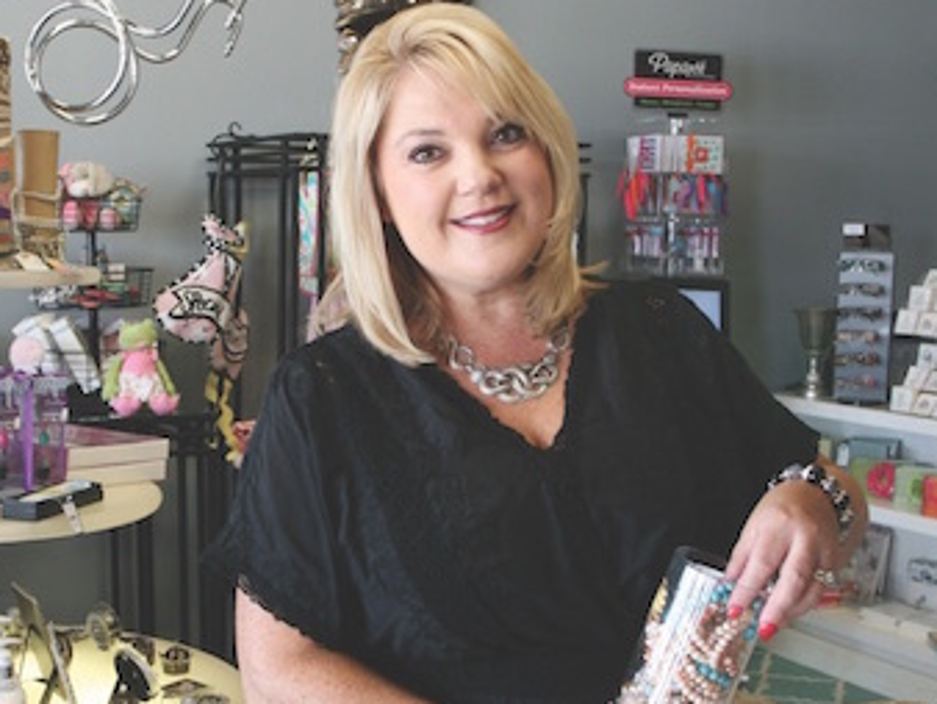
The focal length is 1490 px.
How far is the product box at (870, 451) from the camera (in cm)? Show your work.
Edge pixels: (831, 455), (902, 450)
Real size ≈ 24.4 cm
Size in the image = √((902 - 831)² + (455 - 450)²) = 71 px
Depth = focal length × real size / size in the image = 1490 × 24.4 / 71 = 512.1 cm
